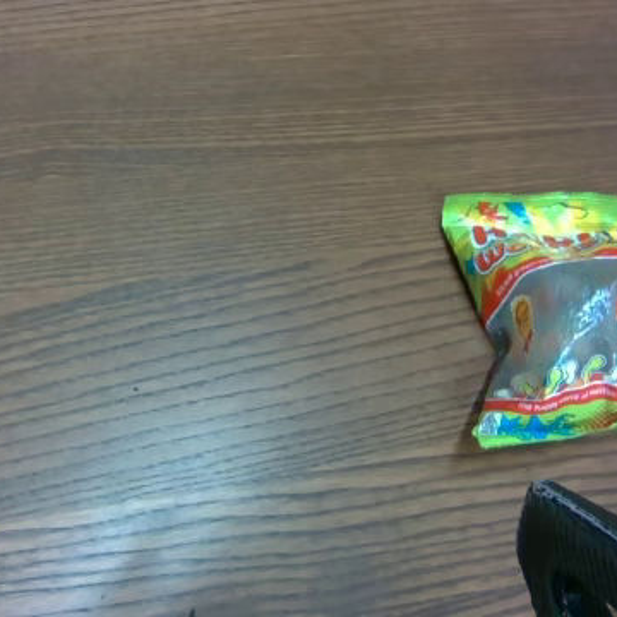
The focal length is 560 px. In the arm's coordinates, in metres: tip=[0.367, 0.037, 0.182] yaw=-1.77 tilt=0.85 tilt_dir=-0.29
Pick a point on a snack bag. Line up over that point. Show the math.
Snack bag: at (578, 317)
Going straight down, the gripper lands at: (207, 537)
Gap right in the image ≈ 0.172 m
Gap up in the image ≈ 0.096 m
Image right, in the arm's axes = (cos(yaw), sin(yaw)) = (cos(-1.77), sin(-1.77)) = (-0.198, -0.980)
Image up, in the arm's axes = (-sin(yaw), cos(yaw)) = (0.980, -0.198)
Move = gap right × image right + gap up × image up = 0.172 × (-0.198, -0.980) + 0.096 × (0.980, -0.198) = (0.060, -0.188) m
Goal = tip + move = (0.367, 0.037) + (0.060, -0.188) = (0.427, -0.151) m
Length of the move = √(0.060² + (-0.188)²) = 0.197 m
Lined up before moving (within 0.02 m)? 0.197 ≥ 0.02, so no
